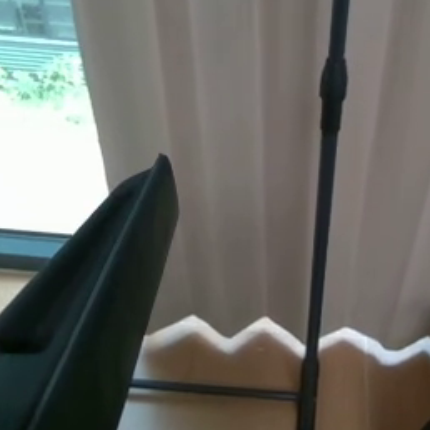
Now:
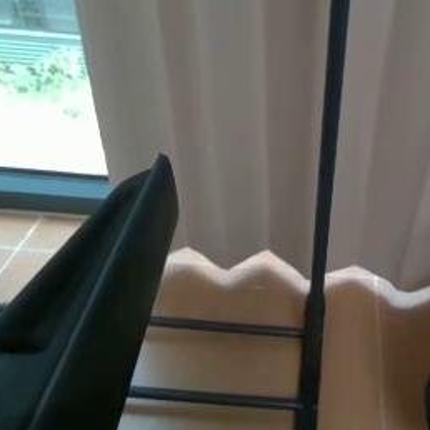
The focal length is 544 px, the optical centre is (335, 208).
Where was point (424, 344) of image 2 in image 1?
[411, 407]
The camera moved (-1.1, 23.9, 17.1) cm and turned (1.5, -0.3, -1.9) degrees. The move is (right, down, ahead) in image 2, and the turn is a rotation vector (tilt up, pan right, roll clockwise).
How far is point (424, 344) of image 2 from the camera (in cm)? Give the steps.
Same point in image 1: (411, 407)
Lens distortion: small
With the camera's turn undone = (411, 407) rotated by (-1.5, 0.3, 1.9) degrees = (408, 426)
Shift in y = 426 - 344 = 82 px
Pixels from centre = 426 - 208 = 218 px
Depth = (focal length × move down - pixels from centre × move ahead) / shift = (544 × 23.9 - 218 × 17.1) / 82 = (13001.6 - 3727.8) / 82 = 9273.8 / 82 = 113.1 cm
